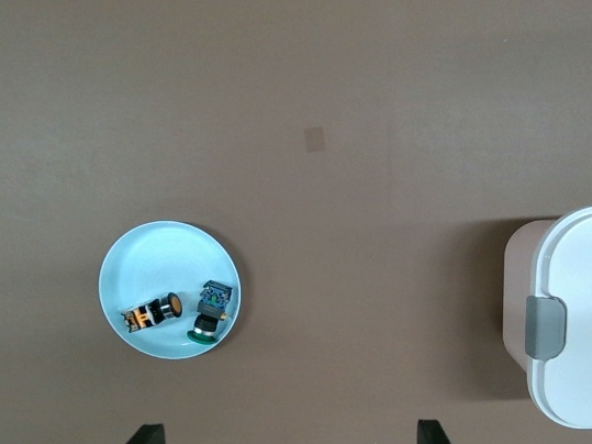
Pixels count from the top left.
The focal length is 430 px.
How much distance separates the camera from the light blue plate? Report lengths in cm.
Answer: 56.5 cm.
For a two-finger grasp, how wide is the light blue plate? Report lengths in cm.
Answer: 18.8 cm.
